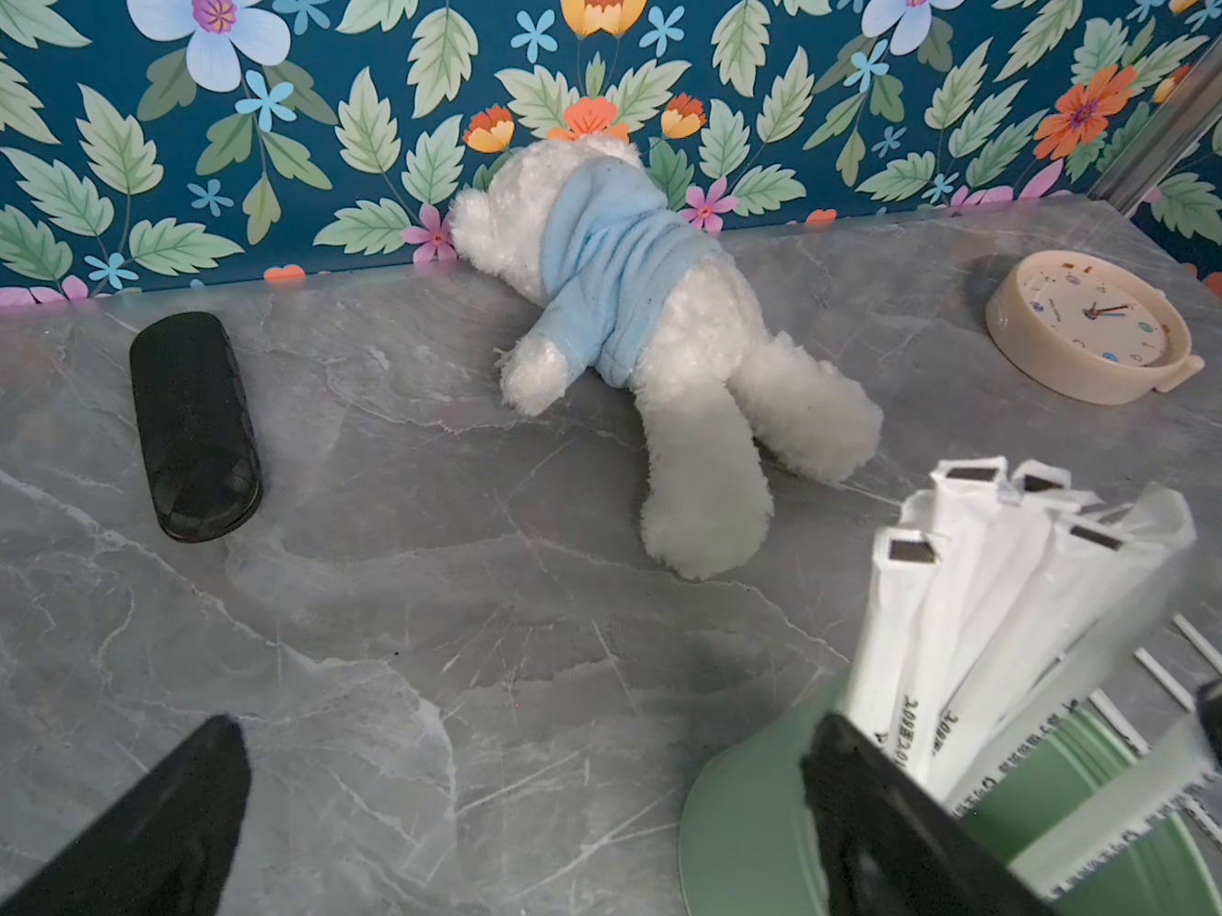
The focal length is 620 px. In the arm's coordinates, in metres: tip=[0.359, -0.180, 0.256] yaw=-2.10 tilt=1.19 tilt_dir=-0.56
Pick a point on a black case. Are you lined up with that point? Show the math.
Black case: pixel (195, 424)
Spot straight below the gripper: (497, 893)
Gap right in the image: about -0.192 m
Gap up in the image: about 0.208 m
Image right, in the arm's axes = (cos(yaw), sin(yaw)) = (cos(-2.10), sin(-2.10)) = (-0.505, -0.863)
Image up, in the arm's axes = (-sin(yaw), cos(yaw)) = (0.863, -0.505)
Move = gap right * image right + gap up * image up = -0.192 * (-0.505, -0.863) + 0.208 * (0.863, -0.505) = (0.276, 0.061) m
Target = tip + move = (0.359, -0.180) + (0.276, 0.061) = (0.635, -0.119) m
Length of the move = sqrt(0.276^2 + 0.061^2) = 0.283 m
Lined up (within 0.02 m)? 0.283 >= 0.02, so no
